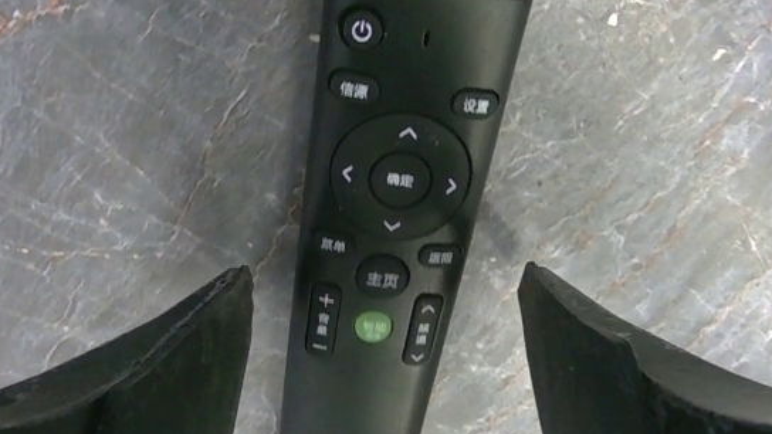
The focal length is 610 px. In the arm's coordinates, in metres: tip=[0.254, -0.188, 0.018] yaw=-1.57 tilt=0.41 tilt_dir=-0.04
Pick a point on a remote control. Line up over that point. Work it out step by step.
Remote control: at (422, 36)
Spot straight below the gripper: (386, 283)
Offset right in the picture ≈ 0.007 m
Offset up in the picture ≈ 0.061 m
Picture right, in the arm's axes = (cos(yaw), sin(yaw)) = (cos(-1.57), sin(-1.57)) = (0.001, -1.000)
Picture up, in the arm's axes = (-sin(yaw), cos(yaw)) = (1.000, 0.001)
Move = offset right * picture right + offset up * picture up = 0.007 * (0.001, -1.000) + 0.061 * (1.000, 0.001) = (0.061, -0.007) m
Target = tip + move = (0.254, -0.188) + (0.061, -0.007) = (0.315, -0.195) m
Length of the move = sqrt(0.061^2 + (-0.007)^2) = 0.061 m
Lined up before moving (within 0.02 m)? 0.061 >= 0.02, so no
